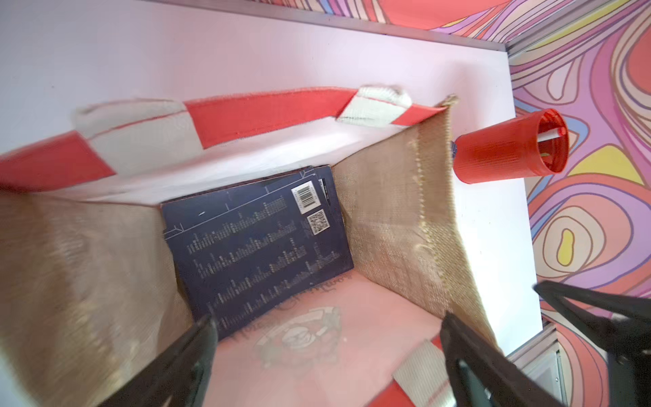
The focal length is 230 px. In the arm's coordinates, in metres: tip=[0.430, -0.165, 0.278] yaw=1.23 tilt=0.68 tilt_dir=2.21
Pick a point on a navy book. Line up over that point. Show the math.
Navy book: at (256, 239)
Where the gripper would land: (258, 256)
Gap right in the image: about -0.003 m
Gap up in the image: about 0.020 m
Image right, in the arm's axes = (cos(yaw), sin(yaw)) = (cos(1.23), sin(1.23)) = (0.334, 0.942)
Image up, in the arm's axes = (-sin(yaw), cos(yaw)) = (-0.942, 0.334)
Move = gap right * image right + gap up * image up = -0.003 * (0.334, 0.942) + 0.020 * (-0.942, 0.334) = (-0.020, 0.004) m
Target = tip + move = (0.430, -0.165) + (-0.020, 0.004) = (0.410, -0.161) m
Length of the move = sqrt((-0.020)^2 + 0.004^2) = 0.02040 m
Already lined up (within 0.02 m)? 0.02040 >= 0.02, so no
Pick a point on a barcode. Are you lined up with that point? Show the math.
Barcode: at (303, 192)
Where the gripper would land: (258, 256)
Gap right in the image: about 0.056 m
Gap up in the image: about 0.076 m
Image right, in the arm's axes = (cos(yaw), sin(yaw)) = (cos(1.23), sin(1.23)) = (0.334, 0.942)
Image up, in the arm's axes = (-sin(yaw), cos(yaw)) = (-0.942, 0.334)
Move = gap right * image right + gap up * image up = 0.056 * (0.334, 0.942) + 0.076 * (-0.942, 0.334) = (-0.053, 0.078) m
Target = tip + move = (0.430, -0.165) + (-0.053, 0.078) = (0.377, -0.087) m
Length of the move = sqrt((-0.053)^2 + 0.078^2) = 0.094 m
Lined up (within 0.02 m)? 0.094 >= 0.02, so no
